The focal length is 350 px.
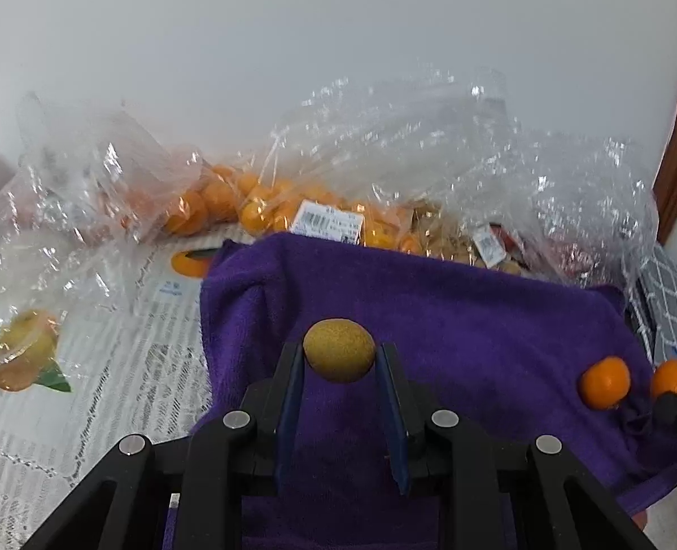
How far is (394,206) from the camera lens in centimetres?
32.2

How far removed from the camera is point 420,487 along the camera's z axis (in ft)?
0.221

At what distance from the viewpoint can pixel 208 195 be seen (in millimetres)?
296

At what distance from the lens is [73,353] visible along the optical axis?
163 millimetres

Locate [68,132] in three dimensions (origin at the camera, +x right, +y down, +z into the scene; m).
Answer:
(-0.220, -0.113, 0.202)

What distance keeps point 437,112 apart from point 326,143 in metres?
0.121

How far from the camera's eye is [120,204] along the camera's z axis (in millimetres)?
208

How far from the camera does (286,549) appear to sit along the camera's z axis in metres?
0.092

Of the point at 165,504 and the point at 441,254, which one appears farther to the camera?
the point at 441,254

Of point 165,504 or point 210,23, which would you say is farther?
point 210,23

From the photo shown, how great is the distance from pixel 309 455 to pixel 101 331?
149 millimetres

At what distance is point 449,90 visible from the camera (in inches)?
9.91

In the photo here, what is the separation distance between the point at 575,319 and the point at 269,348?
0.273 meters

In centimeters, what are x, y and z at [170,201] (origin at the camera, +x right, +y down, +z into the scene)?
(-13.3, -5.7, 24.7)

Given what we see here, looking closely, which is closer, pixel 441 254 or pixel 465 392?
pixel 465 392

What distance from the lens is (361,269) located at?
25.4 cm

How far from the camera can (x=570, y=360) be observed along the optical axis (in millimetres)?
240

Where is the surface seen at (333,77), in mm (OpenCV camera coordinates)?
(-4, -191, 300)

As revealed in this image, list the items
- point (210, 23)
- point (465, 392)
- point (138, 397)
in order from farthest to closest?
point (210, 23), point (465, 392), point (138, 397)

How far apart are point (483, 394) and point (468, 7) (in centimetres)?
35.7

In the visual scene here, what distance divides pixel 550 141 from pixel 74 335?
17.27 inches

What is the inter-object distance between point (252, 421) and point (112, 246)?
7.09 inches

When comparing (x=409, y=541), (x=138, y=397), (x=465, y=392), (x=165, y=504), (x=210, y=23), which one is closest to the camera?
(x=165, y=504)
